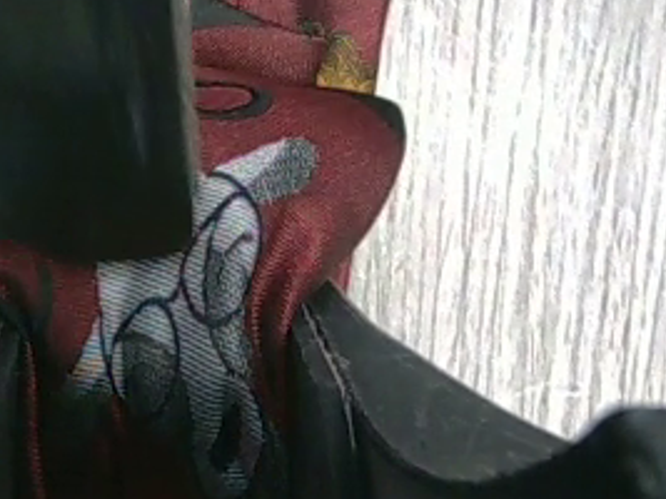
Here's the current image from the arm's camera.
**Question:** What's the range from the camera to the surface at (532,165)? Answer in a sentence.
**Answer:** In camera coordinates, the surface at (532,165) has a depth of 0.164 metres.

**Question:** Compute the depth of the small coil seen at (168,365) in camera coordinates. Answer in a sentence.
**Answer:** The depth of the small coil seen at (168,365) is 0.116 metres.

**Question:** Which of the two, the surface at (31,365) or the surface at (120,103), is further from the camera? Answer in a sentence.
**Answer:** Of the two, the surface at (31,365) and the surface at (120,103), the farther is the surface at (31,365).

**Question:** How far is the surface at (210,377) from where the picture was taken? Answer in a sentence.
**Answer:** Seen from the camera, the surface at (210,377) lies at a depth of 0.117 metres.

**Question:** depth from camera for the surface at (582,158)
Answer in a sentence.
**Answer:** The photo places the surface at (582,158) at a depth of 0.165 metres.

**Question:** How far off is the surface at (255,158) from whoever took this picture? Answer in a sentence.
**Answer:** The z-distance from the camera to the surface at (255,158) is 0.118 metres.

**Question:** Is the surface at (380,370) nearer than 0.05 metres to the camera or not? (yes/no)
**Answer:** no

